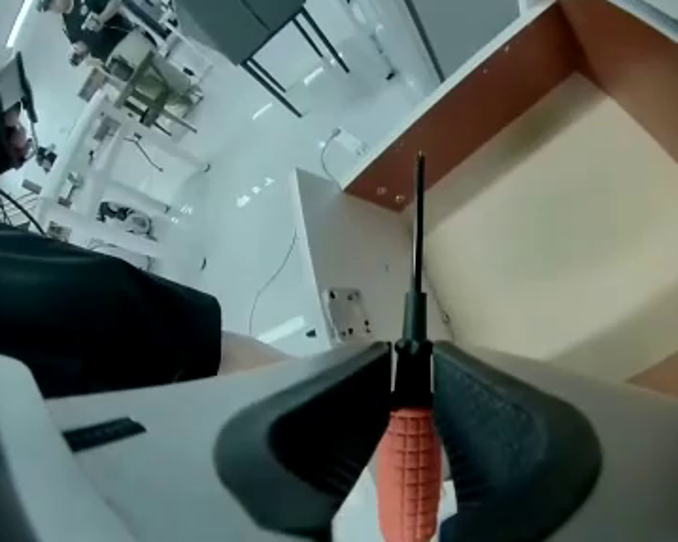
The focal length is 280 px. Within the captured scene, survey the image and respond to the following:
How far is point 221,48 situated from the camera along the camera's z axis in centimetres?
84.4

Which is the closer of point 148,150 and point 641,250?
point 641,250

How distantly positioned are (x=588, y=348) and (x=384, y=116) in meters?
1.079

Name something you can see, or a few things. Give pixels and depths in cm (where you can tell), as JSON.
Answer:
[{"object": "open drawer", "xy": [614, 223], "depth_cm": 16.9}, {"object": "screwdriver", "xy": [406, 465]}]

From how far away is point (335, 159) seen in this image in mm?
1115

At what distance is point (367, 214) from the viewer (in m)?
0.307

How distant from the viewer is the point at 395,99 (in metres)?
0.999

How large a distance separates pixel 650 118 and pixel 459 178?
204mm

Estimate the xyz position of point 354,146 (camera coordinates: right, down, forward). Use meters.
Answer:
(0.046, -0.492, 1.070)

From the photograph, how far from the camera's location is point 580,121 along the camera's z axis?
7.22 inches

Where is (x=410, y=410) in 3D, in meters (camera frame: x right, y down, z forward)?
(0.027, 0.059, 0.115)

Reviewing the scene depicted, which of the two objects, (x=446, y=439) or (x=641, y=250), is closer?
(x=446, y=439)

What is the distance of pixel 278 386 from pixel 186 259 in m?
1.760

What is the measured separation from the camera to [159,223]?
1.987 meters

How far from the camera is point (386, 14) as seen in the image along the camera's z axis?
426 millimetres

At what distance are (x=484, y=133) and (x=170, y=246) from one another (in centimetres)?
195.5

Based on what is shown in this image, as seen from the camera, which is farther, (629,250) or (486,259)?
(486,259)

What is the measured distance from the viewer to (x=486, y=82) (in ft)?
0.628
